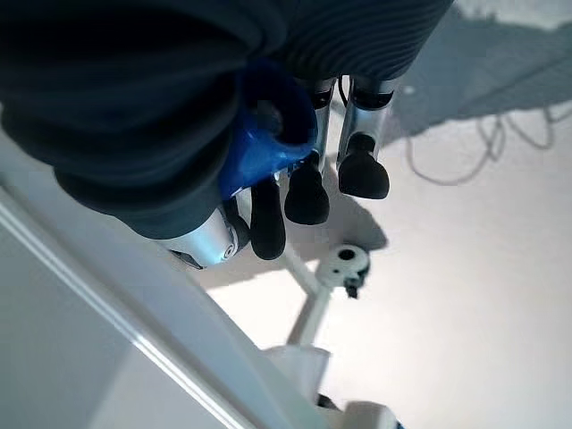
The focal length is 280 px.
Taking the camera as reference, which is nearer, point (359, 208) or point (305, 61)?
point (305, 61)

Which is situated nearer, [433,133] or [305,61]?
[305,61]

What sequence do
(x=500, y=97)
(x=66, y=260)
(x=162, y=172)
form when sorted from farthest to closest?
(x=500, y=97)
(x=66, y=260)
(x=162, y=172)

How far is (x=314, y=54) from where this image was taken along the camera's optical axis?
0.087m

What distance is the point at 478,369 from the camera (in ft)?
2.497

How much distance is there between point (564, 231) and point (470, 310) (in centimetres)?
26.2

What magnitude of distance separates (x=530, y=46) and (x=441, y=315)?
0.581 meters

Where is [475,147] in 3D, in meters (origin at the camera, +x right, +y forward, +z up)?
(0.350, 0.484, 0.138)

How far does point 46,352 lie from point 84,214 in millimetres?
90

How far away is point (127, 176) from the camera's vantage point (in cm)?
6.2

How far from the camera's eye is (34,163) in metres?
0.189

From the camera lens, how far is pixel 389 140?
0.532 m

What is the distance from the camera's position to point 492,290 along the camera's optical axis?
2.022 ft

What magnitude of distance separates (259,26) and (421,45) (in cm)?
6.4

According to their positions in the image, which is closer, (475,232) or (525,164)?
(525,164)

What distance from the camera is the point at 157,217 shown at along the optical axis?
0.081m

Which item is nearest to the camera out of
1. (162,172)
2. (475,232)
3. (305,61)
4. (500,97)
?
(162,172)

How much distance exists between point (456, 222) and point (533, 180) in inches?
5.35

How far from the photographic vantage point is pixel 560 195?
47.1 cm

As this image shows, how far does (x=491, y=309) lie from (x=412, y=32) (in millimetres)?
770

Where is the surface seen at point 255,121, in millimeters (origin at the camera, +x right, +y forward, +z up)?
(-5, 86, 32)

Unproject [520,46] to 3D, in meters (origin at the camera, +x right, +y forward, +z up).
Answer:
(0.357, 0.396, 0.259)

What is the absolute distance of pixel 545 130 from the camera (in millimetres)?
436
